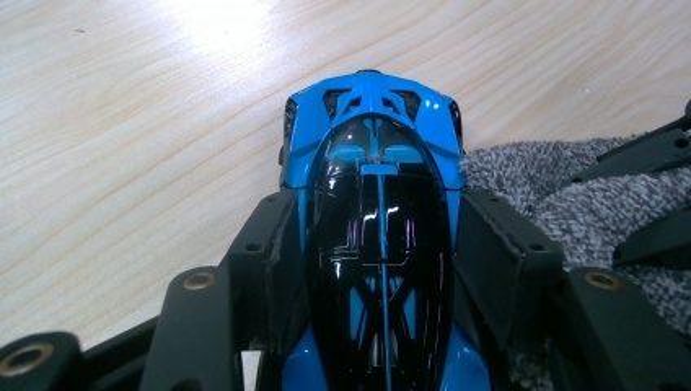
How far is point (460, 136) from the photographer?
0.430 feet

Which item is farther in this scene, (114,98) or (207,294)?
(114,98)

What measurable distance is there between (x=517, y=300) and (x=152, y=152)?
0.15 metres

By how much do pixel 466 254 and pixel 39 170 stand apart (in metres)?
0.17

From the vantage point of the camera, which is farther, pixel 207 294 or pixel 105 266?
pixel 105 266

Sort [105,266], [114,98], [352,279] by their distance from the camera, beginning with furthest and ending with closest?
[114,98] > [105,266] > [352,279]

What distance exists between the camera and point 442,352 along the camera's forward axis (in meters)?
0.08

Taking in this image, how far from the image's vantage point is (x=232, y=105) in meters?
0.16

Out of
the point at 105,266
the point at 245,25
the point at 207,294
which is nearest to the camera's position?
the point at 207,294

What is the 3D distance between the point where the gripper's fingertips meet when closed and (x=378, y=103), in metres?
0.04

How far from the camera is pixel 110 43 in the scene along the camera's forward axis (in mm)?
179

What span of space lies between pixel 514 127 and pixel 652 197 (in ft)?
0.25

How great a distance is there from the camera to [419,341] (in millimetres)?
80

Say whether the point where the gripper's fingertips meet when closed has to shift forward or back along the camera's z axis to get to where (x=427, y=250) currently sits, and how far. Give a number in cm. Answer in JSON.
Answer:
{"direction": "back", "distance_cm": 2.6}

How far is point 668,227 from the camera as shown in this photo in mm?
95

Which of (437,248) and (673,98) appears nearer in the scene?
(437,248)

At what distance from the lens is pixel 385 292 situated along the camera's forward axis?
8.2cm

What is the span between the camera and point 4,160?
0.15 m

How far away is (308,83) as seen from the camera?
0.560ft

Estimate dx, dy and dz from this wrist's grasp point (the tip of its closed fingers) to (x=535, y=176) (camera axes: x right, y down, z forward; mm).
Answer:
(57, -14, 11)

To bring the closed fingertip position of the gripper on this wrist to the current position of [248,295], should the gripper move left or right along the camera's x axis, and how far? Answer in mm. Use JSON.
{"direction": "left", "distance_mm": 29}

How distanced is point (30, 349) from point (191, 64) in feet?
0.50

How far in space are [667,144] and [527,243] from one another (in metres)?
0.07

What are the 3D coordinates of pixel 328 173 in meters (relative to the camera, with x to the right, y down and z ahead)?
(-0.005, -0.006, 0.100)

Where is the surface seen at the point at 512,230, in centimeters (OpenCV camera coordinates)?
(3.4, 0.7, 7.2)

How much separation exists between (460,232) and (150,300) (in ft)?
0.35

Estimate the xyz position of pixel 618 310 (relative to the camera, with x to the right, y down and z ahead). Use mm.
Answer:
(42, 18, 54)
